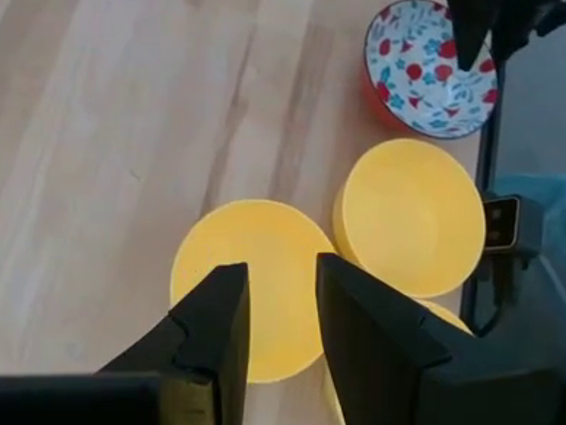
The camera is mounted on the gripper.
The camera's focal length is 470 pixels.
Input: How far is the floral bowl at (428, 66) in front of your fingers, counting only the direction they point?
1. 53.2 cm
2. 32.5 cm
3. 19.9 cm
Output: 2. 32.5 cm
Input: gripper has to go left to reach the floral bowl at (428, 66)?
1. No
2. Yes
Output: 1. No
